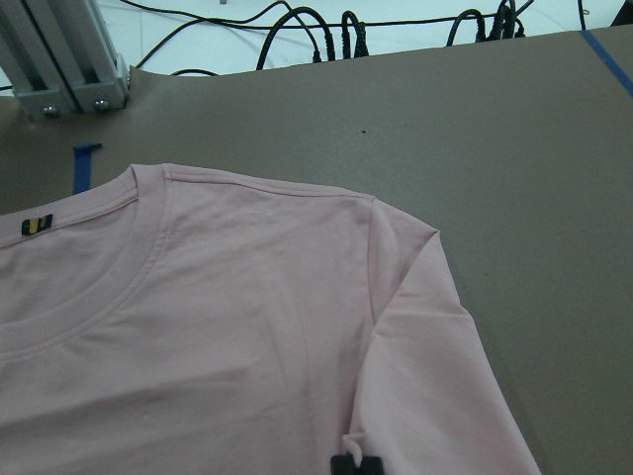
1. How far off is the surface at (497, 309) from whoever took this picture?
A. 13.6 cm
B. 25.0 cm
B. 25.0 cm
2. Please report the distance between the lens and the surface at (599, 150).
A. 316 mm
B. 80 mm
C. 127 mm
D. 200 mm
A. 316 mm
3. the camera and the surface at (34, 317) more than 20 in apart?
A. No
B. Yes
A. No
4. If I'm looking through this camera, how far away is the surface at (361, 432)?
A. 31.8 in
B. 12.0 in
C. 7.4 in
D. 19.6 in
C. 7.4 in
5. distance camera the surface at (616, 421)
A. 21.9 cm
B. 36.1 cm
A. 21.9 cm
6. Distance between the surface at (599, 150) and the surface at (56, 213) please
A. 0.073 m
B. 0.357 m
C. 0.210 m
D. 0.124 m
B. 0.357 m
